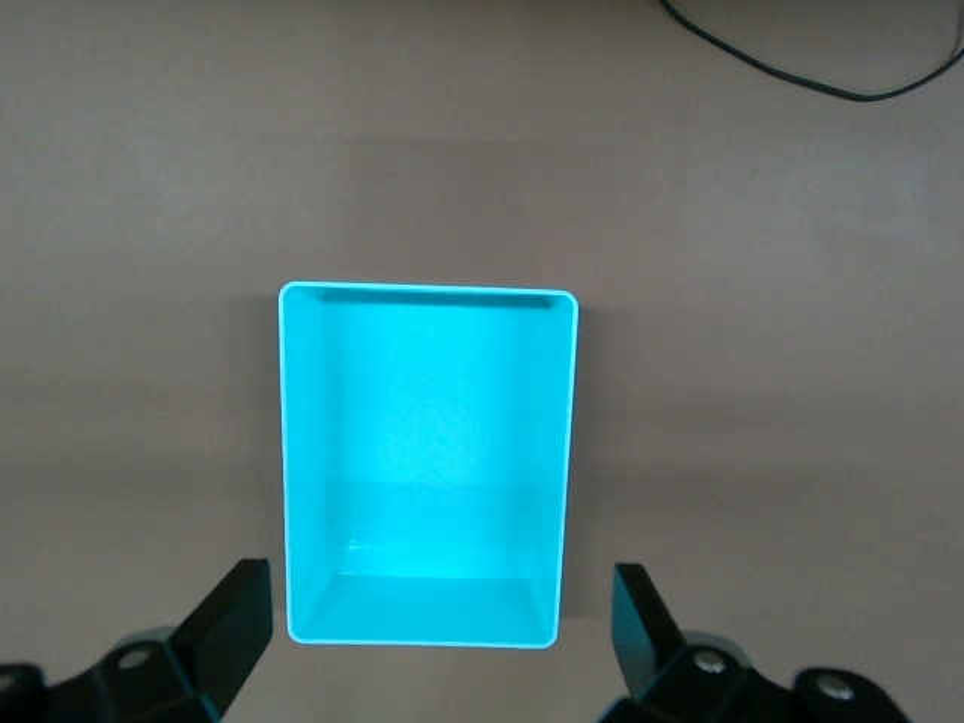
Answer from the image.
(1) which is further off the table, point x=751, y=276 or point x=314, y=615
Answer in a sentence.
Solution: The one that's higher is point x=314, y=615.
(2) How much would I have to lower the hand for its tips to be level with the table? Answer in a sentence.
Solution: To bring its tips level with the table, the hand must descend 411 millimetres.
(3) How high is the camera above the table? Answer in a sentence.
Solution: The camera is 563 millimetres above the table.
